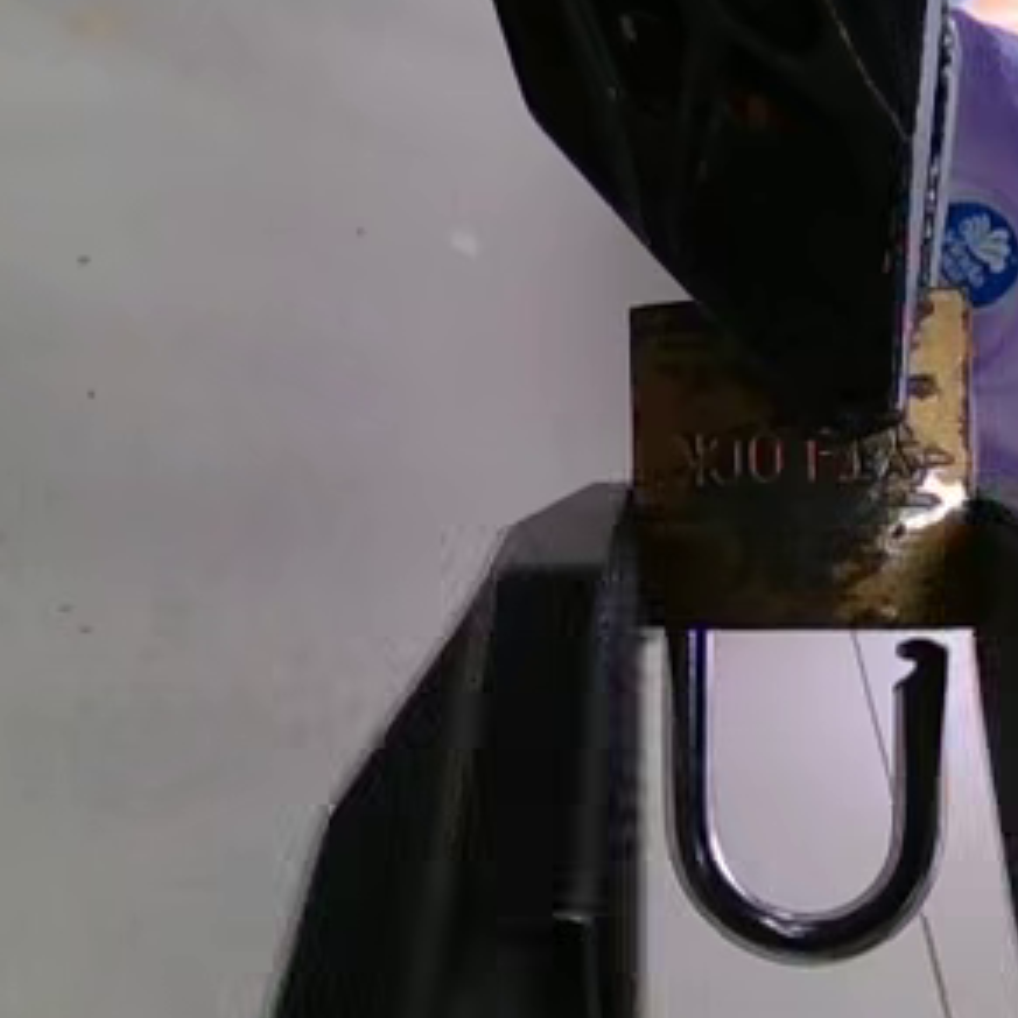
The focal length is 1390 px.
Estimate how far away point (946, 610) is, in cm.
9.6
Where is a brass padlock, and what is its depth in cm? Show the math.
Location: (774, 522)
Endpoints: (634, 471), (970, 458)
Apparent size = √((970 − 634)² + (471 − 458)²) = 336 px
Physical size ≈ 2.4 cm
Depth = focal length × physical size ÷ apparent size = 1390 × 2.4 ÷ 336 = 9.9 cm
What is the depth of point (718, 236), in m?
0.090
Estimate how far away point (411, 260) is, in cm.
26.4
